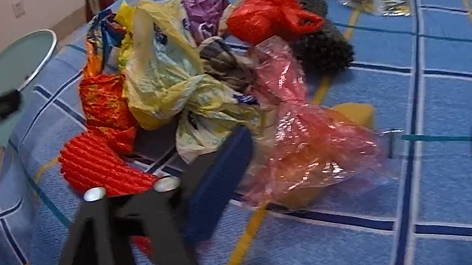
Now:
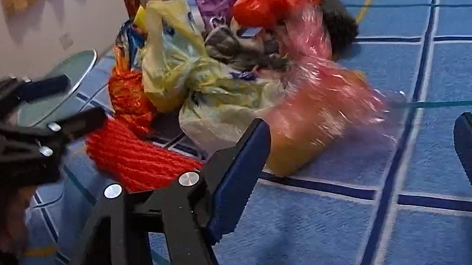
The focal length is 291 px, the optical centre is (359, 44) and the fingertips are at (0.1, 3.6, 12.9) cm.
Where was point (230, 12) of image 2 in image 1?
[221, 21]
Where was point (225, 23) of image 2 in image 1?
[216, 32]
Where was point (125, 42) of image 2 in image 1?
[99, 38]
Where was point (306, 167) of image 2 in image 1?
[319, 200]
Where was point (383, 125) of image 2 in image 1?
[387, 157]
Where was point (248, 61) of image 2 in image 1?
[242, 79]
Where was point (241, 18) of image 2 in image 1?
[238, 32]
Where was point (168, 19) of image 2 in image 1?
[162, 26]
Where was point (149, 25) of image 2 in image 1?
[136, 27]
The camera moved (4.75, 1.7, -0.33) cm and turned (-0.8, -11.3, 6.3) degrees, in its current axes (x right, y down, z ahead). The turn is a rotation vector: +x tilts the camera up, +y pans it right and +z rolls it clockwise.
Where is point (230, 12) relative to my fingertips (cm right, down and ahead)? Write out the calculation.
Match in image 1: (221, 21)
Lens distortion: large, but it mostly cancels out here
With the camera's turn undone = (221, 21) rotated by (0.8, 11.3, -6.3) degrees = (284, 30)
Shift in x = 284 - 230 = 54 px
Pixels from centre = 284 - 359 = -75 px
Depth = (focal length * move right - pixels from centre * move ahead) / shift = (291 * 4.75 - (-75) * (-0.33)) / 54 = (1382.25 - 24.75) / 54 = 1357.5 / 54 = 25.1 cm
Right of the camera: about -12.1 cm
Down from the camera: about -2.9 cm
Offset = (right, down, depth) - fingertips = (-12.1, -2.9, 25.1) - (0.1, 3.6, 12.9) = (-12.2, -6.5, 12.2) cm
Between the fingers? no
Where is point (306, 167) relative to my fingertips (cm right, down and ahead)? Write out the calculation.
Match in image 1: (319, 200)
Lens distortion: large, but it mostly cancels out here
With the camera's turn undone = (319, 200) rotated by (0.8, 11.3, -6.3) degrees = (394, 195)
Shift in x = 394 - 306 = 88 px
Pixels from centre = 394 - 359 = 35 px
Depth = (focal length * move right - pixels from centre * move ahead) / shift = (291 * 4.75 - 35 * (-0.33)) / 88 = (1382.25 - (-11.55)) / 88 = 1393.8 / 88 = 15.8 cm
Right of the camera: about -3.1 cm
Down from the camera: about 7.3 cm
Offset = (right, down, depth) - fingertips = (-3.1, 7.3, 15.8) - (0.1, 3.6, 12.9) = (-3.2, 3.7, 2.9) cm
Between the fingers? no
